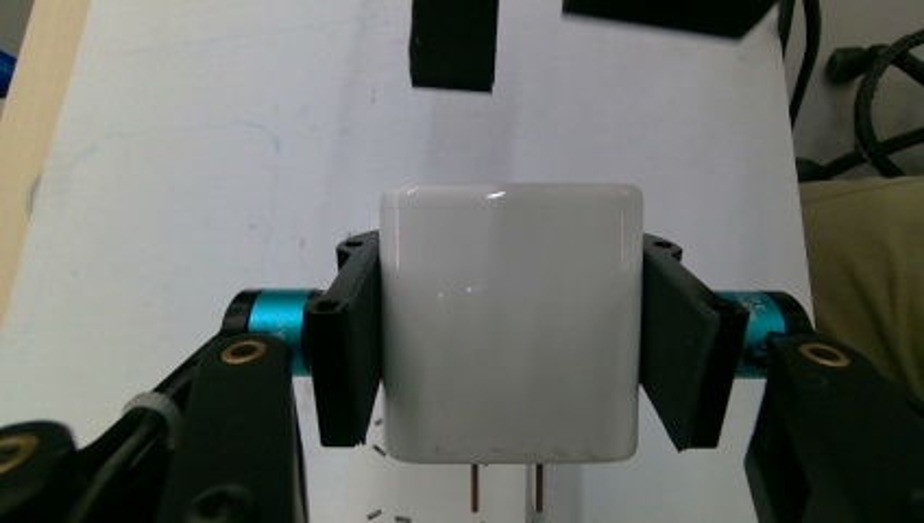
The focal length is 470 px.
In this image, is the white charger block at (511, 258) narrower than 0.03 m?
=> No.
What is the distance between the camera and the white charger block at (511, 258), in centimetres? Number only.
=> 7.7
